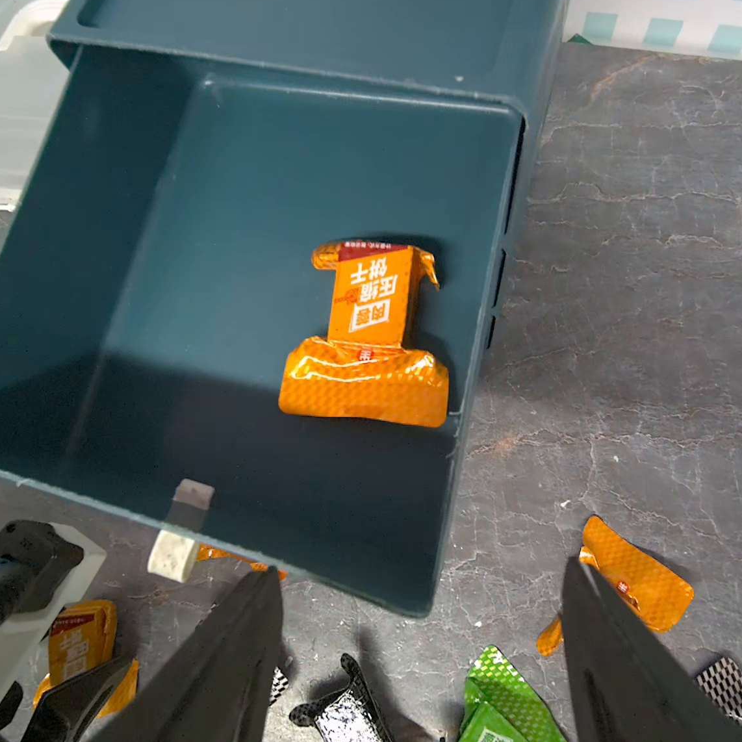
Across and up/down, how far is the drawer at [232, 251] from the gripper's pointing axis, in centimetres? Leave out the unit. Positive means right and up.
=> (-9.0, 3.6)
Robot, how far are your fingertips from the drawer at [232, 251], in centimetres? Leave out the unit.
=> 17.7
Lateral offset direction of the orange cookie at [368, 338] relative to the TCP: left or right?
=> left
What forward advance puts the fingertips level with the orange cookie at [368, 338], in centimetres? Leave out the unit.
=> 9.9
